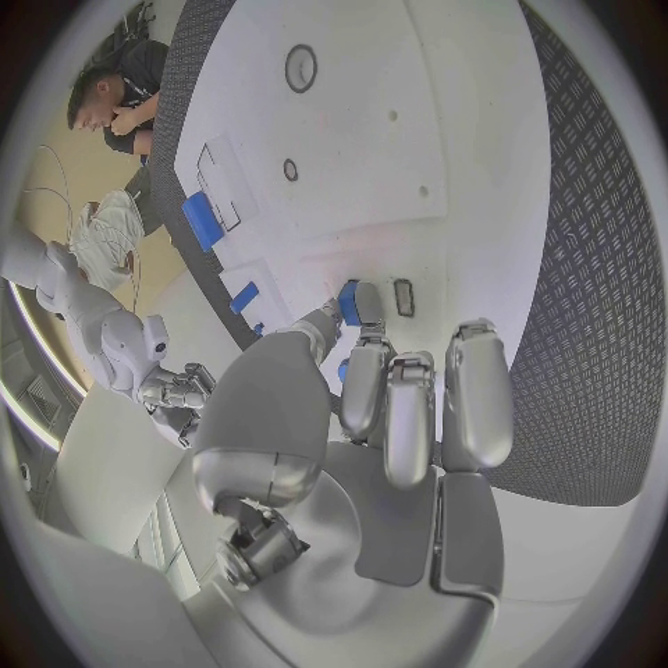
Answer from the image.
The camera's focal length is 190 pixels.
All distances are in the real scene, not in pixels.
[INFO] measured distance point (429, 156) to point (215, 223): 10 inches
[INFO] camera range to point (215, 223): 8 inches
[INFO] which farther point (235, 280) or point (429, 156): point (235, 280)
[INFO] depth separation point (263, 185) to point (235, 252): 4 inches
